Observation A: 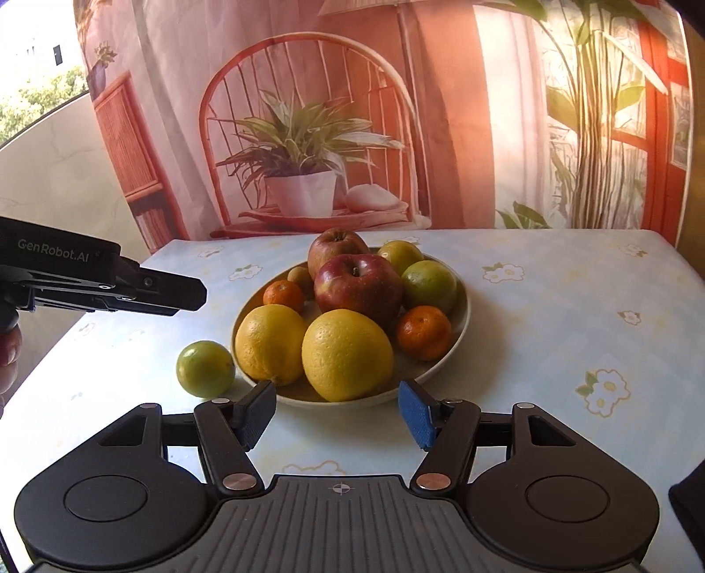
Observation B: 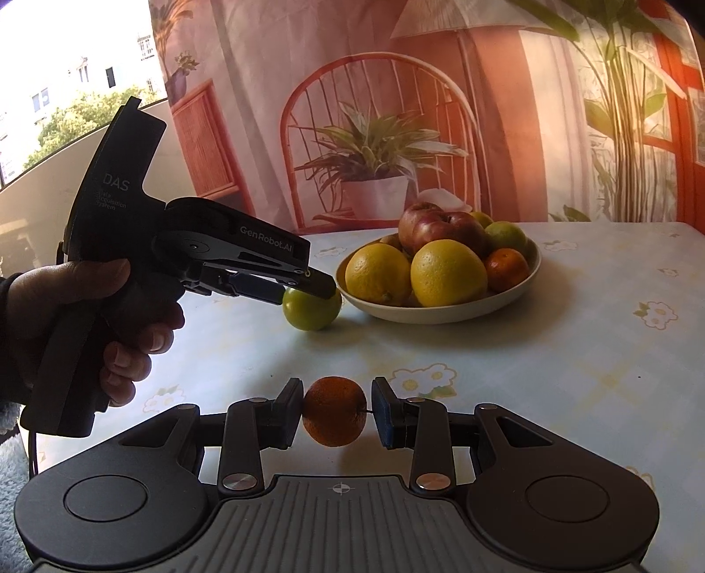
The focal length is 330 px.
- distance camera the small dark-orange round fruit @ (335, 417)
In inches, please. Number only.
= 5
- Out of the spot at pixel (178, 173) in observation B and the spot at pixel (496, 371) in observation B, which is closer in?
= spot at pixel (496, 371) in observation B
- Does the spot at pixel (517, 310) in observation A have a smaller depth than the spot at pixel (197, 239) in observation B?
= No
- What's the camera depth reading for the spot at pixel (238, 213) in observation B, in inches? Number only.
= 6
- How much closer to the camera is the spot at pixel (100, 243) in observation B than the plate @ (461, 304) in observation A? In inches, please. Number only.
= 4
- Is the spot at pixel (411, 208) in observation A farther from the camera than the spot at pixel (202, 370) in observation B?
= Yes
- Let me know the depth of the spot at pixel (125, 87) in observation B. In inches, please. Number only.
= 150
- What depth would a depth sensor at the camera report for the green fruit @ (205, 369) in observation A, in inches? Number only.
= 9
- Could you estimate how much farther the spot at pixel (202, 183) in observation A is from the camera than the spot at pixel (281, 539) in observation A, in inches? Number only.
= 22
